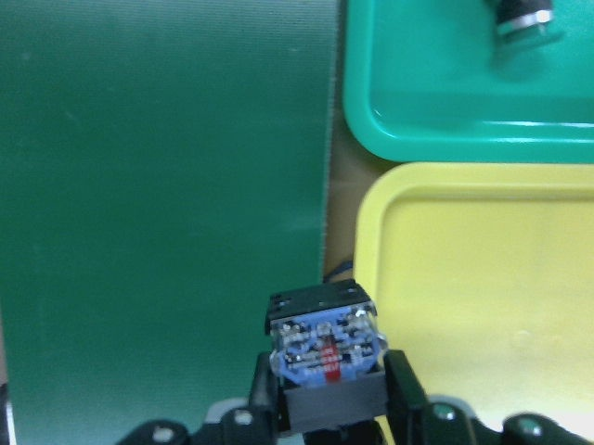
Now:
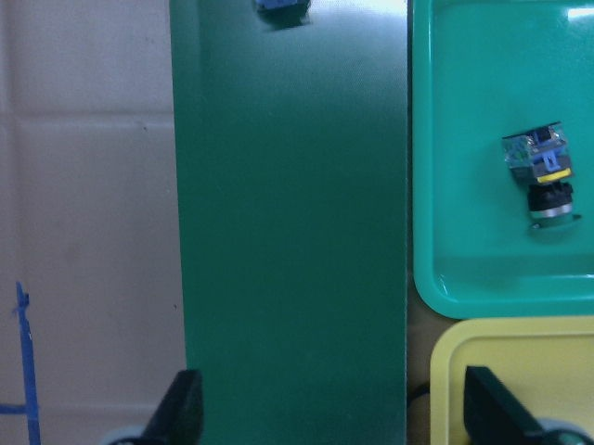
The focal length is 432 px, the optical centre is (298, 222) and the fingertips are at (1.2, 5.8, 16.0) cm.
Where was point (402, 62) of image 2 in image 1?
out of view
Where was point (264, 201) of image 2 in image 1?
out of view
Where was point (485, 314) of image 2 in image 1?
[432, 158]
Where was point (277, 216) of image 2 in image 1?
out of view
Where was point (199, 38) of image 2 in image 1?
out of view
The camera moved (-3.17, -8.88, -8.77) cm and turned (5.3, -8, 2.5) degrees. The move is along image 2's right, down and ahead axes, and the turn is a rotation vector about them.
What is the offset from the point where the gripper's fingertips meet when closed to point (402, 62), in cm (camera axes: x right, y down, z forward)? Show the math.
Match in image 1: out of view, so can't triangulate
Estimated depth ≈ 26.7 cm
Right of the camera = (x − centre x) × depth ÷ focal length = (402 − 298) × 26.7 ÷ 432 = 6.4 cm
Down from the camera = (y − centre y) × depth ÷ focal length = (62 − 222) × 26.7 ÷ 432 = -9.9 cm
From the fingertips = (right, down, depth) − fingertips = (6.4, -9.9, 26.7) − (1.2, 5.8, 16.0) = (5.2, -15.7, 10.7) cm
Between the fingers? no
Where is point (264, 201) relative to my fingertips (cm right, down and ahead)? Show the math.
Match in image 1: out of view, so can't triangulate
Estimated depth ≈ 27.8 cm
Right of the camera = (x − centre x) × depth ÷ focal length = (264 − 298) × 27.8 ÷ 432 = -2.2 cm
Down from the camera = (y − centre y) × depth ÷ focal length = (201 − 222) × 27.8 ÷ 432 = -1.4 cm
From the fingertips = (right, down, depth) − fingertips = (-2.2, -1.4, 27.8) − (1.2, 5.8, 16.0) = (-3.4, -7.2, 11.8) cm
Between the fingers? no
